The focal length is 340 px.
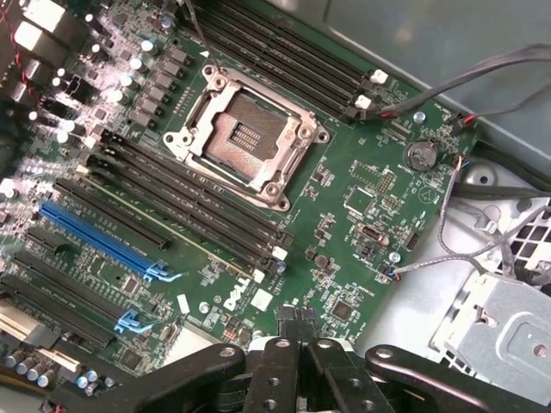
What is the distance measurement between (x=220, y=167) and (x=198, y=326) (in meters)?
0.12

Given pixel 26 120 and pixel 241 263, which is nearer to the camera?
pixel 241 263

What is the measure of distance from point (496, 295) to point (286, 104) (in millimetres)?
173

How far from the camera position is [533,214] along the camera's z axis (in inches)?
8.85

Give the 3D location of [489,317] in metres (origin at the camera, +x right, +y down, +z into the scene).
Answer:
(0.104, 0.052, 0.163)

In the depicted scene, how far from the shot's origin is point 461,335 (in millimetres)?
165

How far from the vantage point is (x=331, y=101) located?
242 millimetres

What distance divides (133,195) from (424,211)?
20.8cm

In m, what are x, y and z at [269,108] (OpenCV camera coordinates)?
(-0.003, -0.073, 0.243)

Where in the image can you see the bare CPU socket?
(245, 138)

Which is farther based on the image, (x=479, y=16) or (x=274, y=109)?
(x=274, y=109)

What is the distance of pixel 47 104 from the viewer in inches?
9.14

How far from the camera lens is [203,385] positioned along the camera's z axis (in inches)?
3.47

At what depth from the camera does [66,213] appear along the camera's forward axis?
243 millimetres

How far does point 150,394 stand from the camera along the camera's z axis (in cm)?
7.8

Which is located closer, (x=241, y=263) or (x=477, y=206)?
(x=241, y=263)

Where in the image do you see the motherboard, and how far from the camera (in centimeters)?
(379, 198), 24.4 centimeters

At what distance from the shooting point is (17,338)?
9.64 inches

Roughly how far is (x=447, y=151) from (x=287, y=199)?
12.0 cm
